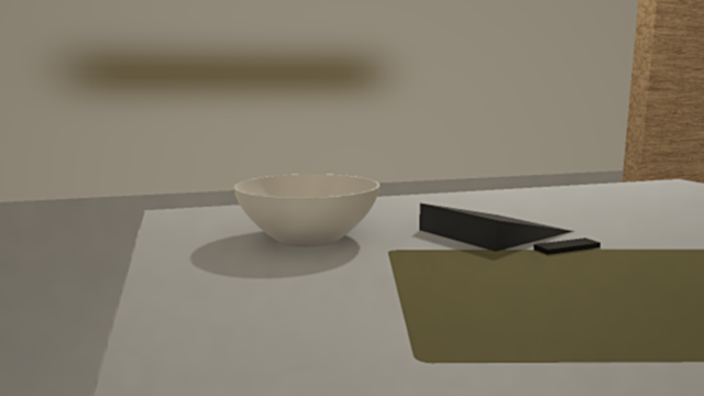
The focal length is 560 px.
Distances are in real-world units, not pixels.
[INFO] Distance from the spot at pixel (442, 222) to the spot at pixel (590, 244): 13.7 cm
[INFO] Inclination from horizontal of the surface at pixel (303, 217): 62 degrees
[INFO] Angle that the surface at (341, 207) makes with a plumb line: 19 degrees
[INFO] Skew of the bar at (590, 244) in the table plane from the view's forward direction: 68 degrees
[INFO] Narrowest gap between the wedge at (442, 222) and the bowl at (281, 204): 5.1 cm
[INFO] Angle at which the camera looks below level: 11 degrees
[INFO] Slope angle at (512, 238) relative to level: 90 degrees
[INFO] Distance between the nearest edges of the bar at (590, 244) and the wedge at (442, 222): 1.6 cm
